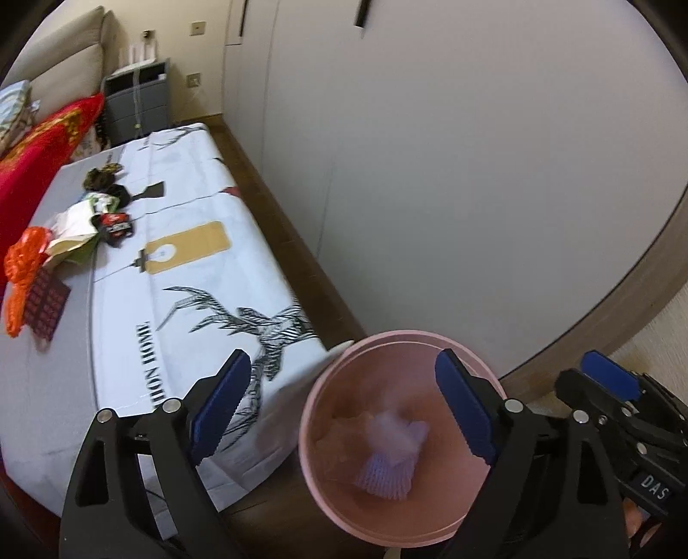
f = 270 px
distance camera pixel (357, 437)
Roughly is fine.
Approx. 0.39 meters

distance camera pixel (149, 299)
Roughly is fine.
Approx. 0.22 meters

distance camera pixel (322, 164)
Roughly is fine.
Approx. 0.50 meters

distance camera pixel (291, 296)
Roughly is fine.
Approx. 0.27 meters

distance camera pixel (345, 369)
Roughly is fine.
Approx. 0.28 meters

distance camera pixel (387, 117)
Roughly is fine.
Approx. 0.32 meters

